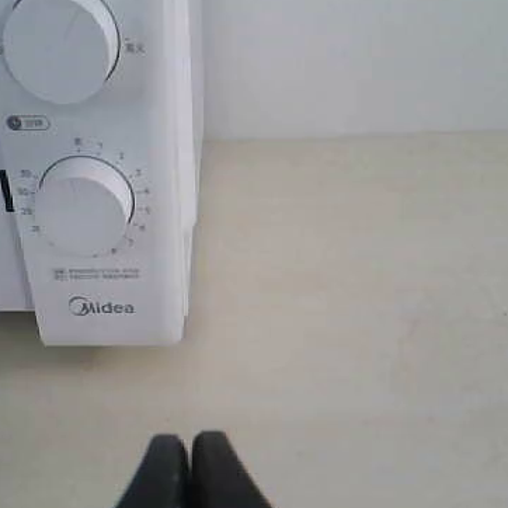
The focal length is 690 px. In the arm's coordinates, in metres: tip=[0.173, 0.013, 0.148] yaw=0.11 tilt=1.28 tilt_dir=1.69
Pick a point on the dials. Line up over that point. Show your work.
Dials: at (83, 204)
Going straight down, the gripper lands: below the image
Offset right in the image ~ -0.049 m
Offset up in the image ~ 0.212 m
Image right, in the arm's axes = (cos(yaw), sin(yaw)) = (cos(0.11), sin(0.11)) = (0.994, 0.110)
Image up, in the arm's axes = (-sin(yaw), cos(yaw)) = (-0.110, 0.994)
Move = offset right * image right + offset up * image up = -0.049 * (0.994, 0.110) + 0.212 * (-0.110, 0.994) = (-0.072, 0.205) m
Target = tip + move = (0.173, 0.013) + (-0.072, 0.205) = (0.101, 0.218) m
Length of the move = sqrt((-0.072)**2 + 0.205**2) = 0.217 m
Lined up before the move (within 0.02 m)? 0.217 >= 0.02, so no
